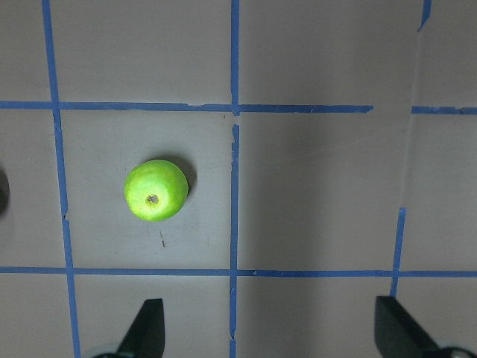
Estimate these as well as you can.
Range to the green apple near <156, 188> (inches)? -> 17
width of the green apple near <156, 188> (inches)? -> 3
